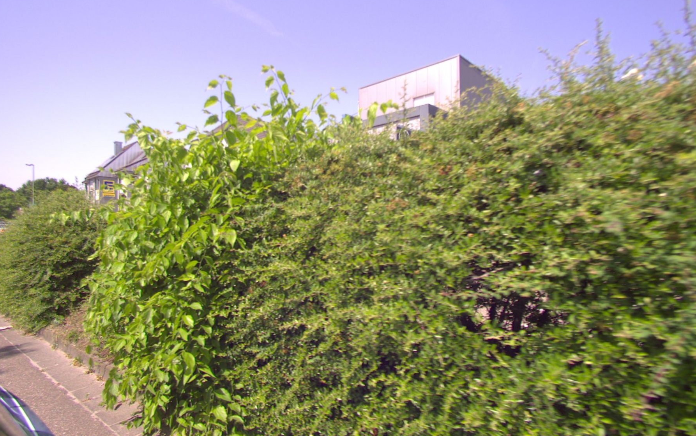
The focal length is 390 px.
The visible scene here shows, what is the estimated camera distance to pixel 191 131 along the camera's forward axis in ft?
8.09

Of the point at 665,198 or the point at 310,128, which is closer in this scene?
the point at 665,198

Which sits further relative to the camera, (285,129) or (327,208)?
(285,129)

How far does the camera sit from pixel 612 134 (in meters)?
1.37

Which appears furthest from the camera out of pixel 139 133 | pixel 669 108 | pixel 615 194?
pixel 139 133

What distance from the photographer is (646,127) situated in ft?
4.38

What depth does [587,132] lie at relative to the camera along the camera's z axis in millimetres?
1404

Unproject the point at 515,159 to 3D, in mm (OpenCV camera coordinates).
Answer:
(658, -224, 1564)

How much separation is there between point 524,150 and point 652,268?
1.97 ft

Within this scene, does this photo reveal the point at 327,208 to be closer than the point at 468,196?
No

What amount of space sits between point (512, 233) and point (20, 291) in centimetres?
721

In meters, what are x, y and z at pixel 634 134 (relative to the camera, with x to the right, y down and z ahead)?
(0.97, -0.27, 1.36)

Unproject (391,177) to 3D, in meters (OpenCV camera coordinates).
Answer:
(0.26, -0.23, 2.32)

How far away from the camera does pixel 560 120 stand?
5.03ft

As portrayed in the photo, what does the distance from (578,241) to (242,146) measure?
121ft

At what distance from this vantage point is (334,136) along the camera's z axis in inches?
127

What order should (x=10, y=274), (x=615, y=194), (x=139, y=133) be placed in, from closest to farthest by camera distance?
1. (x=615, y=194)
2. (x=139, y=133)
3. (x=10, y=274)

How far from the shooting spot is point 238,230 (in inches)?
96.6

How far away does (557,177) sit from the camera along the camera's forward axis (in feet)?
4.60

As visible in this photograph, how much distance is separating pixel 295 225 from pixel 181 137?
974 mm

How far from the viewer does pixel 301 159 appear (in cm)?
2706

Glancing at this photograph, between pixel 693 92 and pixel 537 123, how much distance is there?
0.47 meters

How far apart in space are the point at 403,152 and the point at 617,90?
0.79 m
